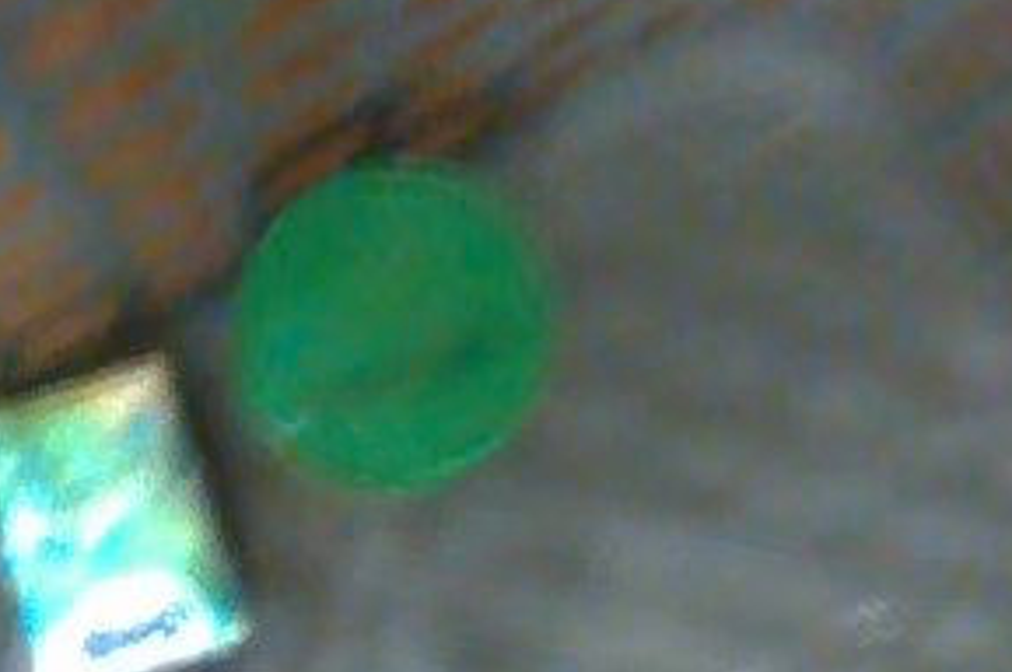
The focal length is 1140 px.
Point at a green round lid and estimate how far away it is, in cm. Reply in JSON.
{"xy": [397, 278], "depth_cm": 24.1}
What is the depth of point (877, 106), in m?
0.327
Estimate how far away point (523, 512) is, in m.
0.321
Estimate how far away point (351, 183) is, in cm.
24.2
